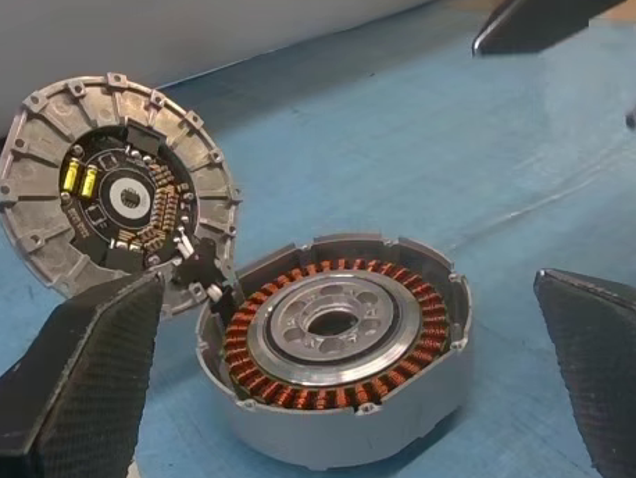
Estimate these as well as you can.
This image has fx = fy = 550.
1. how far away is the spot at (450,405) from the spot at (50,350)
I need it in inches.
5.1 inches
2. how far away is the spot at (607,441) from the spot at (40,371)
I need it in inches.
3.3 inches
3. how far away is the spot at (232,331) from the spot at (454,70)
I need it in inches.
15.2 inches
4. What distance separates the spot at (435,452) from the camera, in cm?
17.0 centimeters
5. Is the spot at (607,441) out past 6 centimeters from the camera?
Yes
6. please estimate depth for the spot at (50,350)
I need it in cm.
7.0 centimeters
